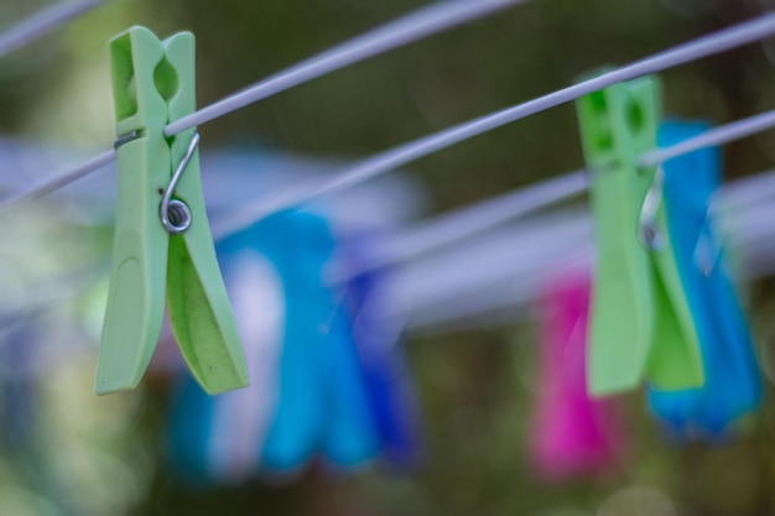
Prompt: Jaw opening for the pink clothespin located at <565, 391>? No need to be exact.
Response: 25 mm

Prompt: How much is the width of the clothespin spring located at <168, 204>? No need to be exact.
Response: 11 mm

Prompt: Compare the real-world size of the plastic clothespin located at <161, 225> and the clothespin spring located at <168, 204>. Which is larger?
Response: the plastic clothespin

Prompt: Out of the blue clothespin located at <706, 297> and the clothespin spring located at <168, 204>, which one is the farther away?
Response: the blue clothespin

Prompt: Can u tell how long the blue clothespin located at <706, 297> is
No need to be exact.
Response: 75 mm

Prompt: How far is the pink clothespin located at <565, 391> located from the plastic clothespin located at <161, 225>? No need to be exact.
Response: 256 mm

